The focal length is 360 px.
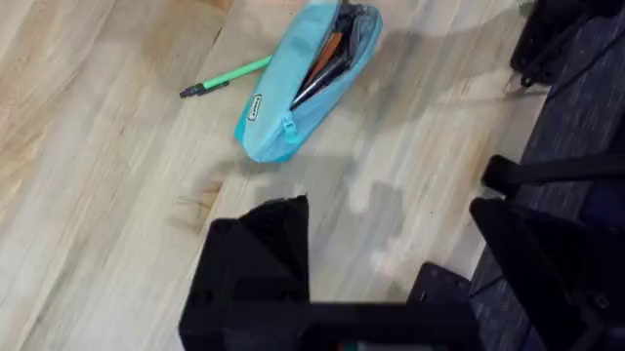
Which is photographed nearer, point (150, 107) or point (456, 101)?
point (150, 107)

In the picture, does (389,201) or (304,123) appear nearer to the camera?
(304,123)

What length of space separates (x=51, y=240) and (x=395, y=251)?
444 mm

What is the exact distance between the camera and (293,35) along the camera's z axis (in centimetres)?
42.0

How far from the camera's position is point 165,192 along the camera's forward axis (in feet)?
1.515

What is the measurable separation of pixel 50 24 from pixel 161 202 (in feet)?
0.887

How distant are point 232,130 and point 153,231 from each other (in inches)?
6.55

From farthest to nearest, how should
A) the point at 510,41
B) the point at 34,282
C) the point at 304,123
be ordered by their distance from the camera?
the point at 510,41, the point at 34,282, the point at 304,123

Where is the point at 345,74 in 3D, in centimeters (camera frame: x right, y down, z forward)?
(4.2, -12.4, 42.1)

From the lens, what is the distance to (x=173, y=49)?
46.9cm

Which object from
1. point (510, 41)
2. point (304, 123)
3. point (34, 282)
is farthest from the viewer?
point (510, 41)

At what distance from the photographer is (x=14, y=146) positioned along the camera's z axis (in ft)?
1.479

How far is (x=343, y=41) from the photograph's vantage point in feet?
1.459

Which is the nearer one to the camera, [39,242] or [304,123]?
[304,123]

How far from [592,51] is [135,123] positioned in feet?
5.471

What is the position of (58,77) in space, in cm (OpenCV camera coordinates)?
(-32.4, -13.1, 45.7)

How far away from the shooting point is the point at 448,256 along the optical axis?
0.485 m

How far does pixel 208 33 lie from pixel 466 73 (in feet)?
1.172

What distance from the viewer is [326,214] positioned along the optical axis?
475 mm

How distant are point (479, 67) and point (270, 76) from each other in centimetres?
29.8

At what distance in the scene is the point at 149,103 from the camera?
464 mm

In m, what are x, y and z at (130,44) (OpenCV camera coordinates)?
(-0.235, -0.177, 0.465)

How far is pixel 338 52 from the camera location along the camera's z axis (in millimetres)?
440
